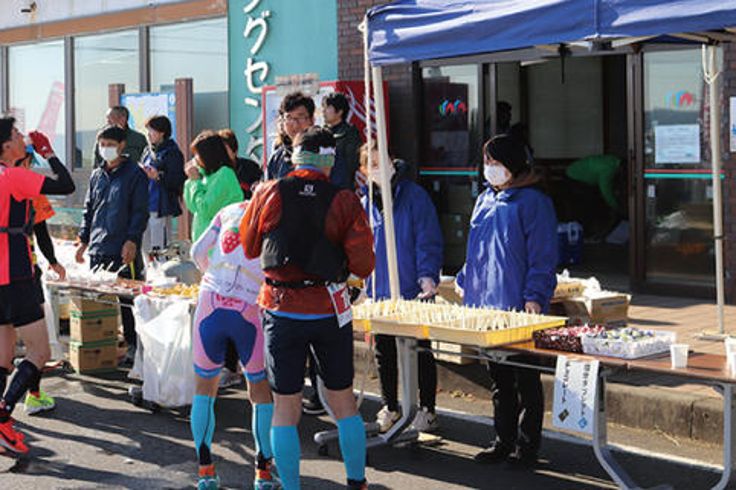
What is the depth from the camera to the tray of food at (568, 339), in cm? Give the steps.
Opposite edges: (534, 332), (599, 332)
Physical size across the line of sight ≈ 35.4 cm
Apparent size = 599 - 534 = 65 px
Focal length ≈ 1030 px
Distance = focal length · physical size / apparent size = 1030 · 35.4 / 65 = 561.0 cm
